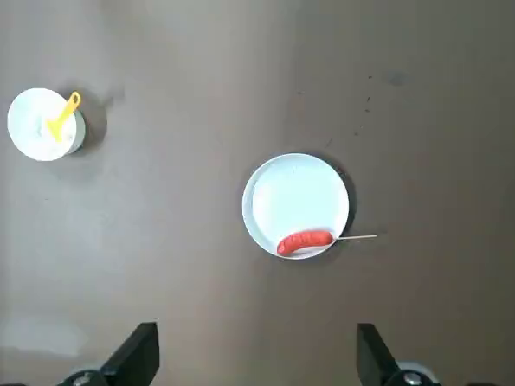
the plate seen at x=293, y=199 left or right of hand ... right
distance from fingertips to the sausage seen at x=305, y=243 ... 42 cm
the plate seen at x=293, y=199 offset from fingertips along pointing direction ... 44 cm
Camera frame vertical offset sign from the tool axis for the plate seen at x=293, y=199 ... up
